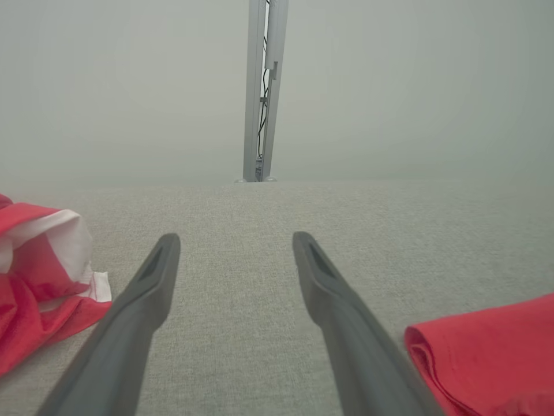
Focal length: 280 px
From where the picture was taken, the spot at (x=370, y=246) is about 11in away.
The camera is separated from the spot at (x=85, y=278) by 7in.
Along the camera's viewing axis, the spot at (x=55, y=59) is 18in out.
The distance from the camera to the spot at (x=307, y=342) is 8in.
Comparing the spot at (x=154, y=95) and the spot at (x=198, y=346), the smaller distance from the camera belongs to the spot at (x=198, y=346).
The distance of the spot at (x=307, y=342) from the spot at (x=55, y=59) is about 24in.
Relative to the camera, the spot at (x=340, y=129) sits at a depth of 27in.
